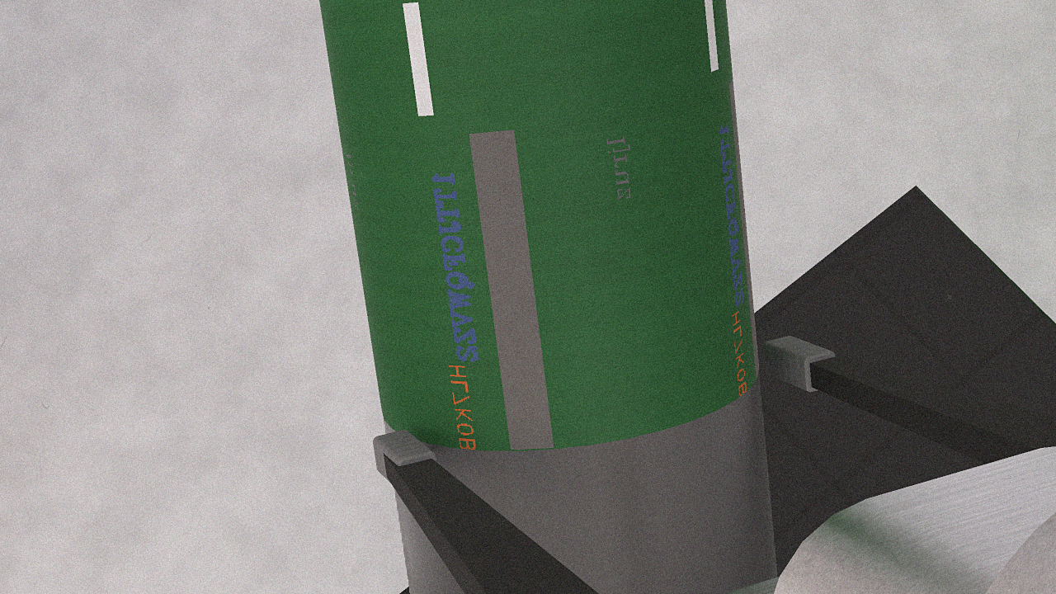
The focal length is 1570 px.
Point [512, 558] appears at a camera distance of 26.6 cm.
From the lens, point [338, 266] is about 132.4 cm away.
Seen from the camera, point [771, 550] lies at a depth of 36.4 cm.
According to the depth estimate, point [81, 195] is 135.1 cm from the camera.
